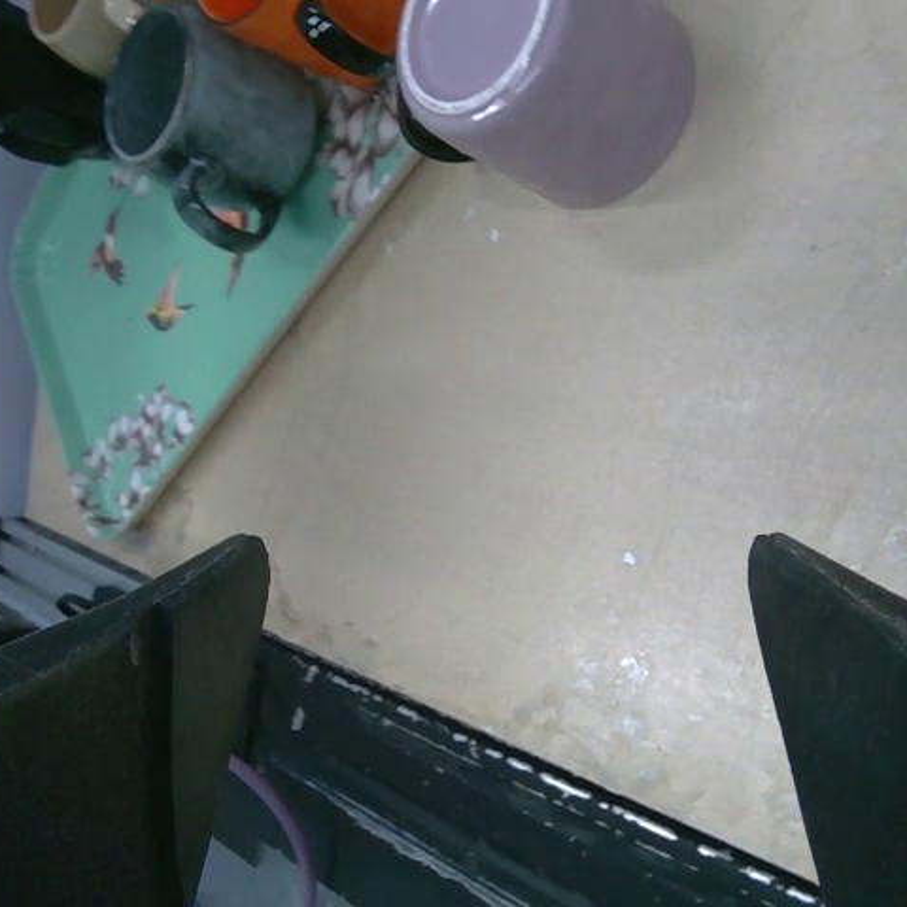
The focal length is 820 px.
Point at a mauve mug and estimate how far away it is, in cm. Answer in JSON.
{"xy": [548, 84], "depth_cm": 27.7}
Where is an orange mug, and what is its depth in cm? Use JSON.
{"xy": [352, 57], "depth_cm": 36.2}
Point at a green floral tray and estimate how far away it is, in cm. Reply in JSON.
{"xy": [157, 316], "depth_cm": 56.4}
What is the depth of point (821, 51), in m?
0.298
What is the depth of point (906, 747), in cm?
9.0
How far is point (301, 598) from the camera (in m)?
0.466
